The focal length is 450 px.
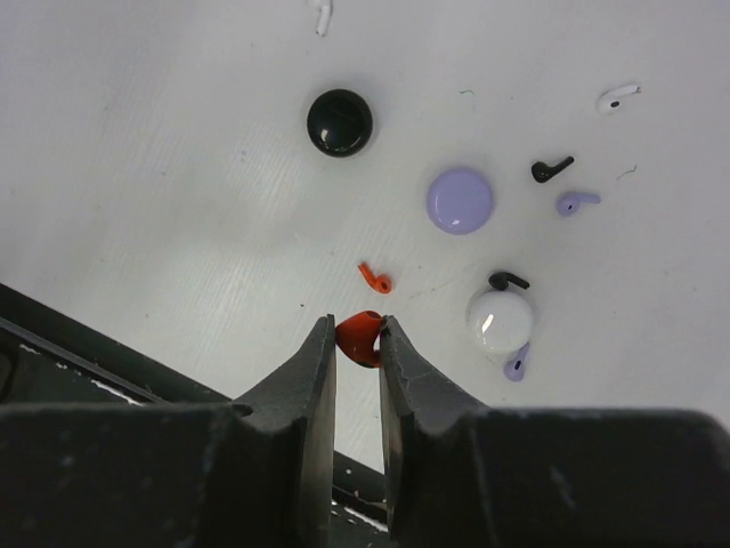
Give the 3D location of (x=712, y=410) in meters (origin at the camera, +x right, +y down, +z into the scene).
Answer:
(0.279, 0.108, 0.354)

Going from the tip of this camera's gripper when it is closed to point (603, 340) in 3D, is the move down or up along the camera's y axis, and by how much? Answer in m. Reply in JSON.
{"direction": "down", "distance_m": 0.035}

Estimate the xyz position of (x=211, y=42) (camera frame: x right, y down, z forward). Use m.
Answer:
(-0.118, -0.179, 0.339)

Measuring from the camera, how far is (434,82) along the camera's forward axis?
334mm

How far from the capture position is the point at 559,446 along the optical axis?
0.106 ft

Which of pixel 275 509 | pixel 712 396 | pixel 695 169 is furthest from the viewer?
pixel 712 396

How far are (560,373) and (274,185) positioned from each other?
27.4 centimetres

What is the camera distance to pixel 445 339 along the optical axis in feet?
1.18

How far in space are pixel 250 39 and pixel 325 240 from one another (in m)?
0.16

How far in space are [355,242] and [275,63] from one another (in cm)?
15.0

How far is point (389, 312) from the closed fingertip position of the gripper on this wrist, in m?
0.21

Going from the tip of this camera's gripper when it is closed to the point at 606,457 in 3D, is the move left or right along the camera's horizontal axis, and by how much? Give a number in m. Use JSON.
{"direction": "right", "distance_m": 0.019}

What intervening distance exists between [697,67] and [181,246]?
1.359 feet

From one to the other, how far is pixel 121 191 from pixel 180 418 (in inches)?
15.06

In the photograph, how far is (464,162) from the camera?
1.117 feet

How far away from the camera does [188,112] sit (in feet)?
1.14

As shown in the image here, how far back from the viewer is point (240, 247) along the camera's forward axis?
360 millimetres

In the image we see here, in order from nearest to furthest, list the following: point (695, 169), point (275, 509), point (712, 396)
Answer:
point (275, 509) → point (695, 169) → point (712, 396)

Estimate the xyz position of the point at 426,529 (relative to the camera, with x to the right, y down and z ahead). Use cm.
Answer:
(0.9, 3.5, 6.2)

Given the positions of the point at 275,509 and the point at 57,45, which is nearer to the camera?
the point at 275,509

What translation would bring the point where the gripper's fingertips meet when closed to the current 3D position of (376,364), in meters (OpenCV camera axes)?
(0.006, 0.012, -0.005)

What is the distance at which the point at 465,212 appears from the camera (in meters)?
0.33

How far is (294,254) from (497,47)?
0.719 ft

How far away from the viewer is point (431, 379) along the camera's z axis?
0.09 m

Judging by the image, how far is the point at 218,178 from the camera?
353 millimetres

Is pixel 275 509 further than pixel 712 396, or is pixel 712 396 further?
pixel 712 396
